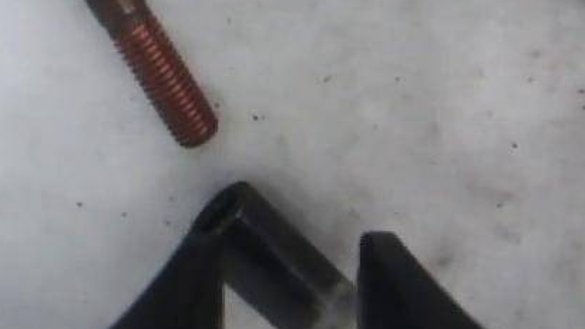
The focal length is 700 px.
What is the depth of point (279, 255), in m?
0.137
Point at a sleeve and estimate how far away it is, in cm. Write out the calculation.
Position in the image: (278, 281)
Edge pixels: (246, 301), (306, 238)
Size in pixels = √((306 - 246)² + (301 - 238)²) = 87 px
Real size ≈ 1.7 cm
Depth = focal length × real size / size in pixels = 700 × 1.7 / 87 = 13.7 cm
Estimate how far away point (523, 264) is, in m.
0.154
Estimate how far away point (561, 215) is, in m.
0.151
